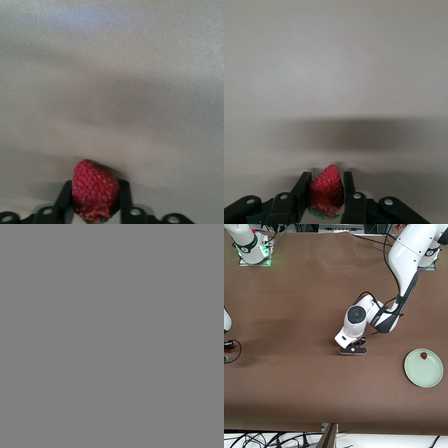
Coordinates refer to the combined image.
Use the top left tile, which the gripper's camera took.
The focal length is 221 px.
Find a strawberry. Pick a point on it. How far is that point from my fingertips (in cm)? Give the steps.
Where the fingertips would meet: pixel (98, 195), depth ≈ 16.4 cm
Strawberry: pixel (95, 191), depth ≈ 13.0 cm
Ahead = object depth − fingertip depth = 13.0 − 16.4 = -3.4 cm
Right of the fingertips ≈ 0.0 cm
Down from the fingertips ≈ -1.5 cm
Total distance = √(ahead² + right² + down²) = √((-3.4)² + 0.0² + (-1.5)²) = 3.7 cm
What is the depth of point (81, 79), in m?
0.131
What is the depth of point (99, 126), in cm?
14.0
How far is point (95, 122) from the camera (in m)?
0.139
